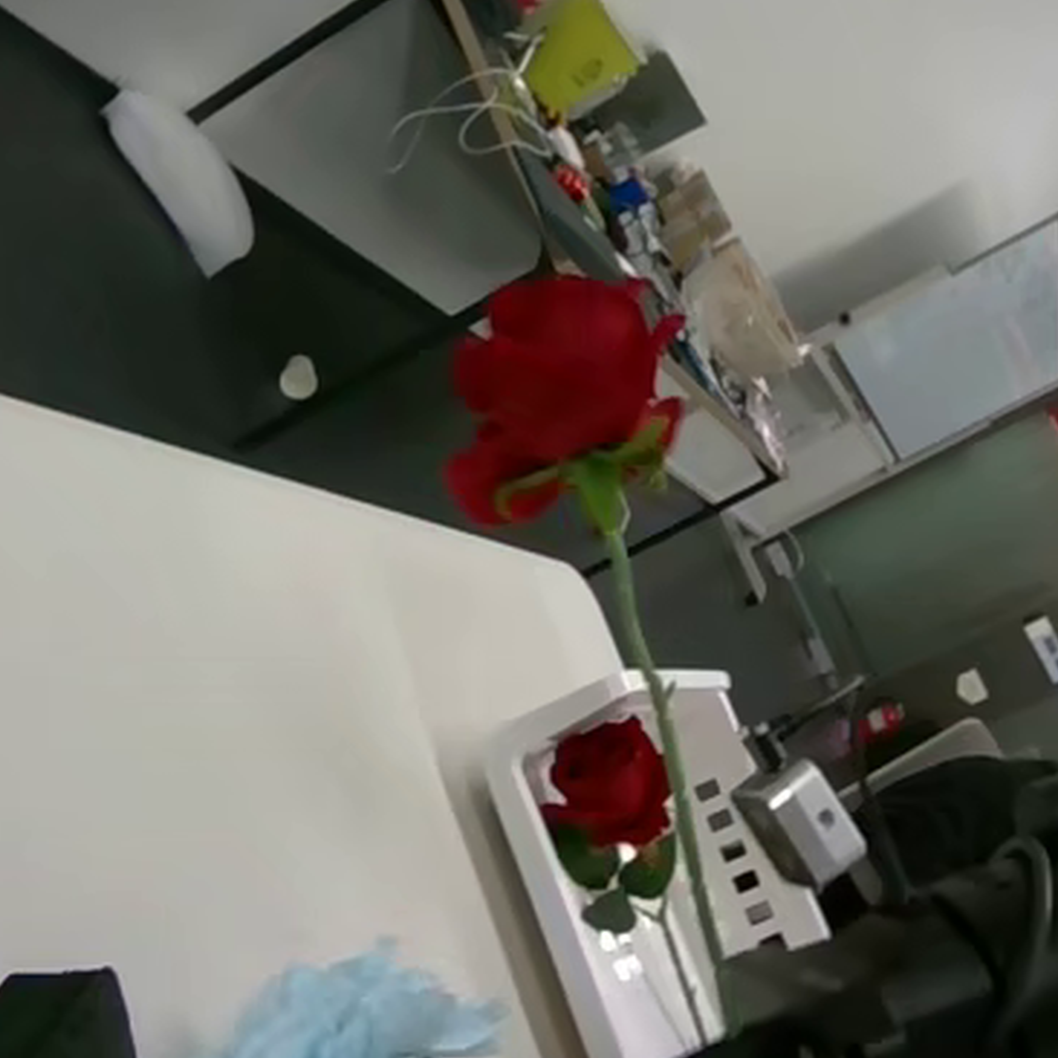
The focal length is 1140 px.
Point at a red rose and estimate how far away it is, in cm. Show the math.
Pixel: (620, 779)
Endpoints: (607, 724), (607, 845)
Apparent span = 845 − 724 = 121 px
Actual span ≈ 7.6 cm
Depth = focal length × actual span / apparent span = 1140 × 7.6 / 121 = 71.6 cm
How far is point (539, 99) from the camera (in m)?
2.418
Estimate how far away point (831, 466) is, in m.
5.253
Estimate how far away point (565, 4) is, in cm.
237.1
